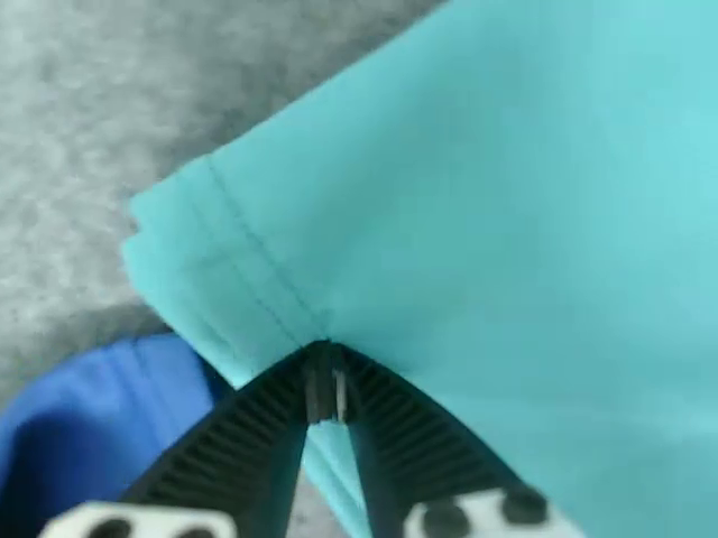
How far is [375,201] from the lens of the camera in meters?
0.105

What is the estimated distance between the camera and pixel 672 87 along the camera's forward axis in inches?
3.98

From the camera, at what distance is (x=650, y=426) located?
4.99 inches

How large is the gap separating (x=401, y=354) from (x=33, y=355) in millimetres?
90

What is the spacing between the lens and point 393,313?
11.3 cm

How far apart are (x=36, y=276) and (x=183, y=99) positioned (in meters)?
0.055

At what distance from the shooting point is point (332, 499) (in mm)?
128

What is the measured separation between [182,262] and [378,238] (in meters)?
0.042

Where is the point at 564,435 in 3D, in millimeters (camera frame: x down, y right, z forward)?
(41, 51, 125)

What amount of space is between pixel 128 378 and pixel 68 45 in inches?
2.75

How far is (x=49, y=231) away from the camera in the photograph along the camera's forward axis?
114mm

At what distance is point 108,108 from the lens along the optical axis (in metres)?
0.105

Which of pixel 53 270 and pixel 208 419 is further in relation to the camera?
pixel 53 270

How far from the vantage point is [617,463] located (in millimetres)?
130

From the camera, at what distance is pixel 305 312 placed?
4.43 inches

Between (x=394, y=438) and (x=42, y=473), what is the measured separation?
87 millimetres

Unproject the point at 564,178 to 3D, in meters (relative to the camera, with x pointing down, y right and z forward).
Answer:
(-0.019, 0.044, 0.107)

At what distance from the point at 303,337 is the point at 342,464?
3.5cm

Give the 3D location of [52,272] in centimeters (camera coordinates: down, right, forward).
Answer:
(0.1, -7.1, 11.8)
